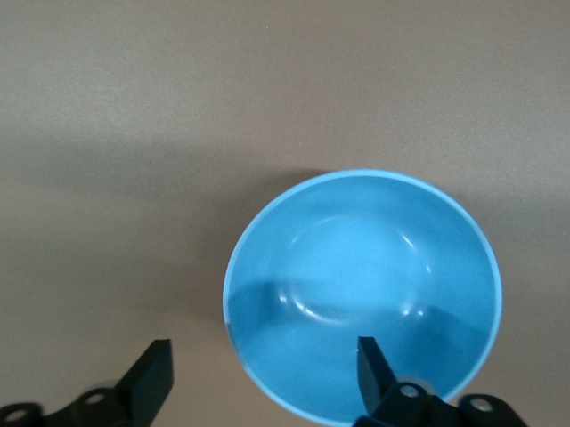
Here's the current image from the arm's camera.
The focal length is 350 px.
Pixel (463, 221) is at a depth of 0.16 meters.
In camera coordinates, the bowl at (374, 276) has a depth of 0.21 meters.
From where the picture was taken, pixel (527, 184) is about 0.21 meters away.
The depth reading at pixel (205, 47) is 0.20 meters.
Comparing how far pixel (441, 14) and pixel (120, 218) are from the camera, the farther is pixel (120, 218).
